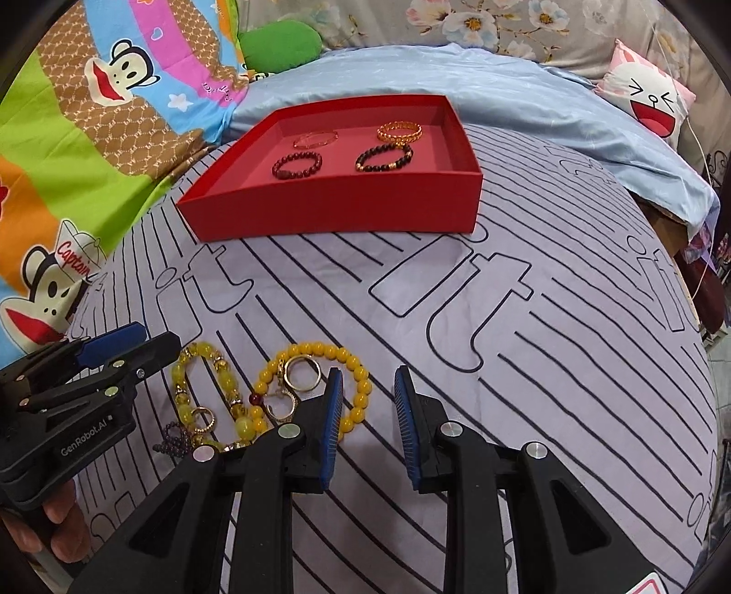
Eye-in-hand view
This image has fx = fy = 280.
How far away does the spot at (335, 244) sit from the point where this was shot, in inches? Approximately 7.9 in
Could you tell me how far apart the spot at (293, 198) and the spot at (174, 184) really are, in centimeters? Approximately 37.0 cm
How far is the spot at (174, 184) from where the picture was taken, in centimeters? Approximately 37.5 cm
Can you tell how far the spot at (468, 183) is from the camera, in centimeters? Approximately 15.5 cm
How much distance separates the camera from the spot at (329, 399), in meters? Approximately 0.098 m
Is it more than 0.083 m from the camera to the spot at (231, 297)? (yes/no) Yes
